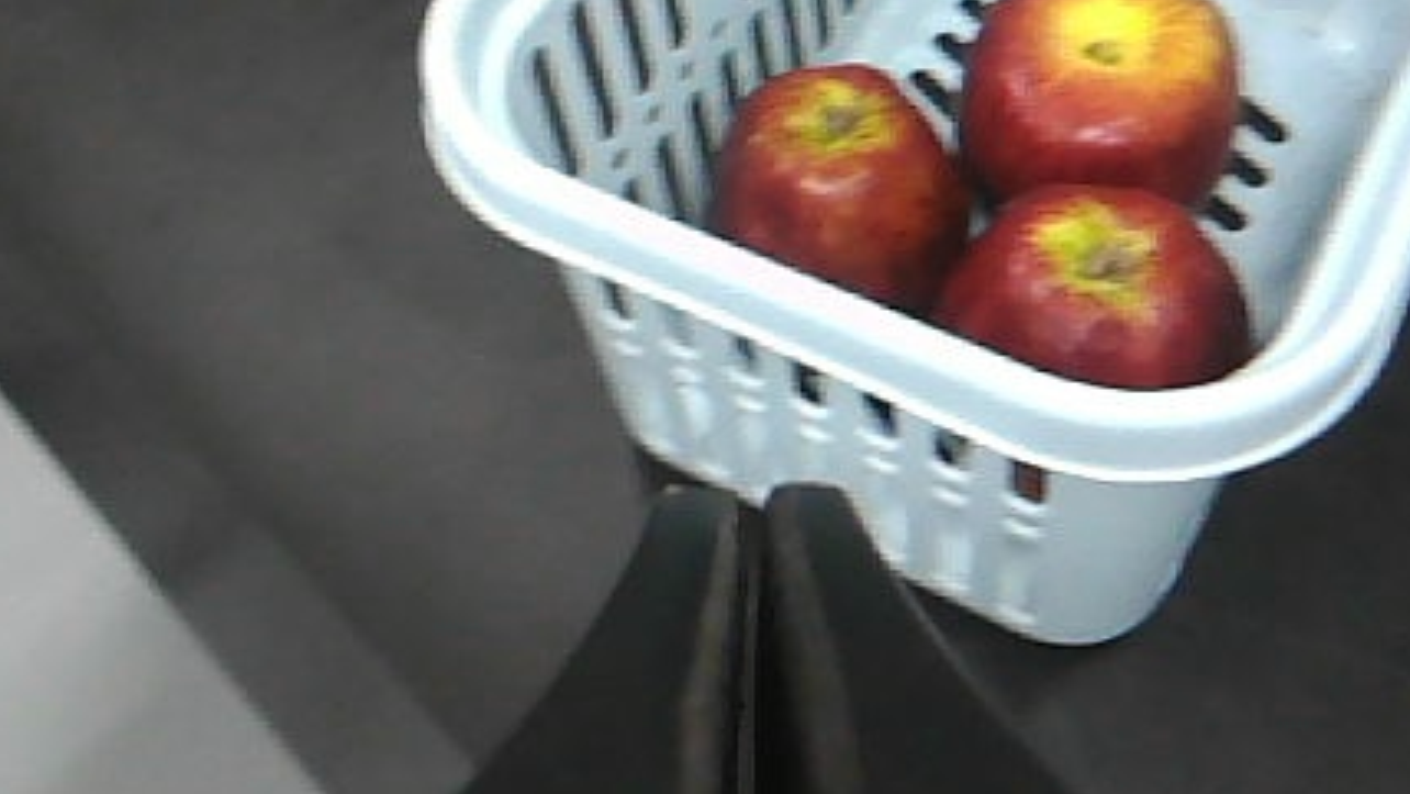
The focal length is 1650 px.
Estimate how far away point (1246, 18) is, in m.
0.49
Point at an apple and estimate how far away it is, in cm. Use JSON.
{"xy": [1095, 284], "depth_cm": 35.8}
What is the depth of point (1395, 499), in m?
0.40
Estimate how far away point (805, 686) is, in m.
0.09
